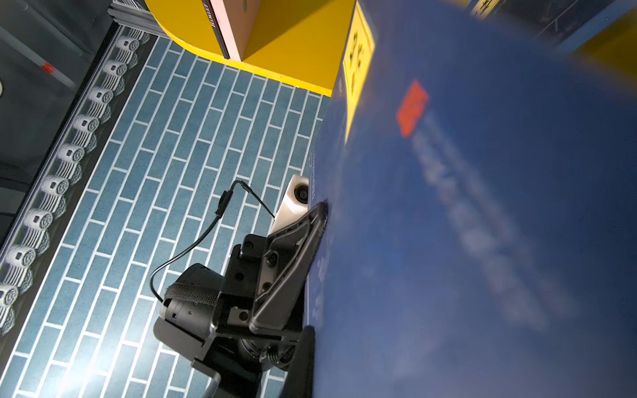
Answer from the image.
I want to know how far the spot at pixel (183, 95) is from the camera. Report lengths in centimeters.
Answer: ~60.5 centimeters
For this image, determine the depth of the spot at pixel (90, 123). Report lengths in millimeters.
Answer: ~561 millimeters
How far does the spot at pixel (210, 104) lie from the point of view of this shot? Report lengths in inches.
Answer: ~24.0 inches
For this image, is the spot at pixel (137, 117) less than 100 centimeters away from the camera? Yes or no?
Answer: yes
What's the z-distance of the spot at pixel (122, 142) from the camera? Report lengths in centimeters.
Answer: ~56.1 centimeters
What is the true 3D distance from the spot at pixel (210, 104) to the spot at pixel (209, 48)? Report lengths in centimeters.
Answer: ~41.6 centimeters
